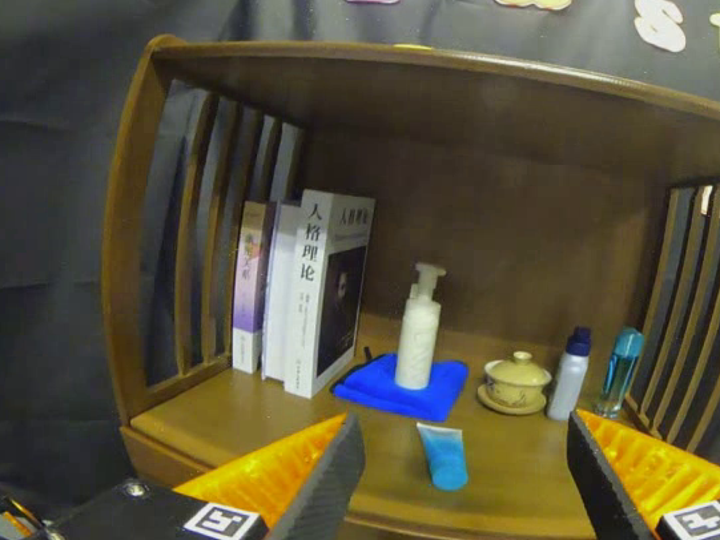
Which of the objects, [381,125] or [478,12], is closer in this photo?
[381,125]

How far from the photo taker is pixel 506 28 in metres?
0.914

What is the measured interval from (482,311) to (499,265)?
79mm

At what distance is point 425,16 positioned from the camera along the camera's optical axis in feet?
3.202

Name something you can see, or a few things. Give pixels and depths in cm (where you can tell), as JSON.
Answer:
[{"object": "white pump bottle", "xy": [418, 329], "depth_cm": 50.6}, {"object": "small lidded cup", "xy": [517, 381], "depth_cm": 46.4}, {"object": "clear blue bottle", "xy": [620, 370]}, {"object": "countertop", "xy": [226, 411], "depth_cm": 43.3}, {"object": "folded blue cloth", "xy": [393, 398], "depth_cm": 48.5}, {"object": "brown cabinet", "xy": [479, 125]}]

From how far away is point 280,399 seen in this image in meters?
0.479

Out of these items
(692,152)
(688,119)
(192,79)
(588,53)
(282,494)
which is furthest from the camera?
(588,53)

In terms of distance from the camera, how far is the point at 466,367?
1.905 ft

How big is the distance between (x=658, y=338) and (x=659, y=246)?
0.471 feet

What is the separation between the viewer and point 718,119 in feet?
0.605

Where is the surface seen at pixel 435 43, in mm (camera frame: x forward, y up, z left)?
(971, 668, -166)

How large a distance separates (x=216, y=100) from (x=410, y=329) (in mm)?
362

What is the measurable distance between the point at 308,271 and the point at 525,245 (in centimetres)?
29.5

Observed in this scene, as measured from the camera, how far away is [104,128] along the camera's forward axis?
82.6cm

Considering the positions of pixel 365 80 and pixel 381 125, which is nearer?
pixel 365 80

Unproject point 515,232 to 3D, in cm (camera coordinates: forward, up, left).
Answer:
(55.7, 5.8, -20.8)

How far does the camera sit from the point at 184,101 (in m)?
0.967

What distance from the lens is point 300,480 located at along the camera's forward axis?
11.0cm
